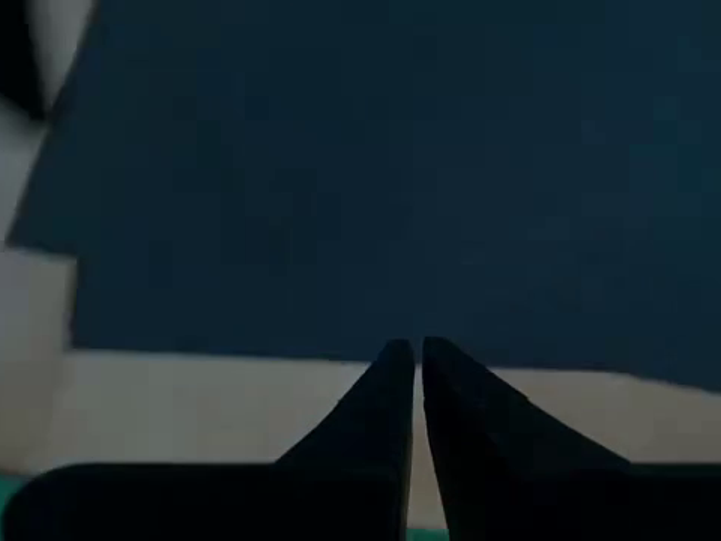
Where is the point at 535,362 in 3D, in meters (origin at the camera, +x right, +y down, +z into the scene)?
(0.060, 0.032, 0.165)

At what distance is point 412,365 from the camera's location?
8.7 centimetres

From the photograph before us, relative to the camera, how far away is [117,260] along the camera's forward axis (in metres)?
0.207

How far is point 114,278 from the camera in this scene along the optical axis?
0.206m

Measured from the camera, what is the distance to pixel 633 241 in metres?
0.168

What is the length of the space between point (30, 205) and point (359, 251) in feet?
0.519

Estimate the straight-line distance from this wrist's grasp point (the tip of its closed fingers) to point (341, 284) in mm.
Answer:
79

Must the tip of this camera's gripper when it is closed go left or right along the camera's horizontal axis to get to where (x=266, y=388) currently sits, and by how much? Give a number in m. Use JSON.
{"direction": "left", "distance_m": 0.047}

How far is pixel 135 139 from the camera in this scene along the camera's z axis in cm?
22.0

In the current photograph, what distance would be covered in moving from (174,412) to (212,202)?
0.085 m

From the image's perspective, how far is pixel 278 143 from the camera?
0.204 metres

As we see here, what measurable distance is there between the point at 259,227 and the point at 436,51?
102mm

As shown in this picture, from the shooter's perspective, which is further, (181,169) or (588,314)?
(181,169)

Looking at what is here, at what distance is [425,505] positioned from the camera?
16.2 cm

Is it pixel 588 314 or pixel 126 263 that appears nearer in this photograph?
pixel 588 314

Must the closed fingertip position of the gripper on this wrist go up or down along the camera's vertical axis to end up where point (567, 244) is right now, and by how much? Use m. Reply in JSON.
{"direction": "up", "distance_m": 0.028}

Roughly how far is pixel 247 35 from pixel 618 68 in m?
0.157

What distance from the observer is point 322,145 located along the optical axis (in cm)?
20.0

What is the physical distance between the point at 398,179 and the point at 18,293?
0.571 ft

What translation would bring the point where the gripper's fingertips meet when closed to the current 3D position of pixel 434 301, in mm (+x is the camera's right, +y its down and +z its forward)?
(15, -8, 68)

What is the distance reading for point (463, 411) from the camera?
0.232ft

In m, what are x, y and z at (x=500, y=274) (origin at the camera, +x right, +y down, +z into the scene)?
(0.050, 0.001, 0.174)

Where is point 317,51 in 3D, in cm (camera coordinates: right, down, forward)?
(-1.8, -9.4, 21.1)

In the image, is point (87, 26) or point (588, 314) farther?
point (87, 26)

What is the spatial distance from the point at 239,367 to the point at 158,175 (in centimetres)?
9.3
